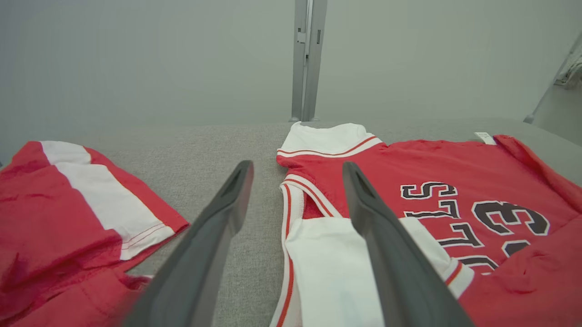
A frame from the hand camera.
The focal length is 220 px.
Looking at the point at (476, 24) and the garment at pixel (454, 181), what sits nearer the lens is the garment at pixel (454, 181).
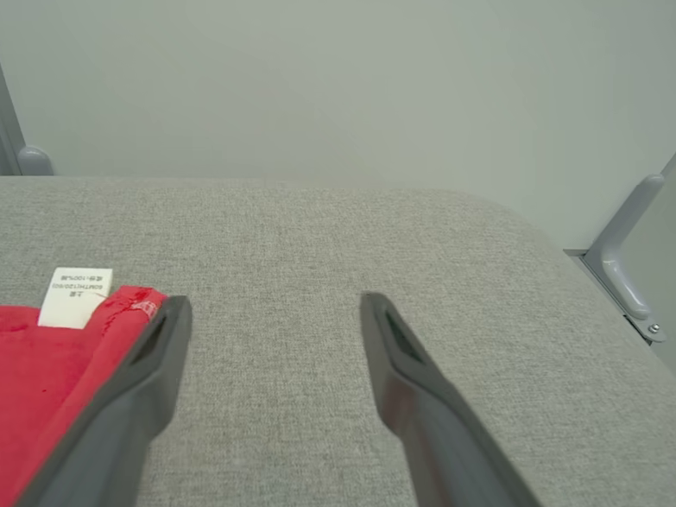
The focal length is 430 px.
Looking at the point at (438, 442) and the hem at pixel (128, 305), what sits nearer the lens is the point at (438, 442).
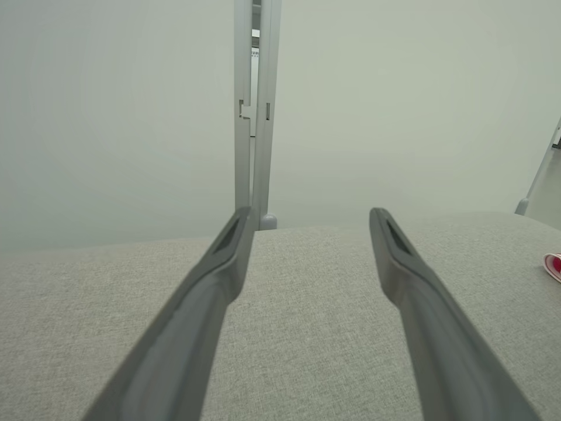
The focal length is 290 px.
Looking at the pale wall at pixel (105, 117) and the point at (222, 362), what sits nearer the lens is the point at (222, 362).
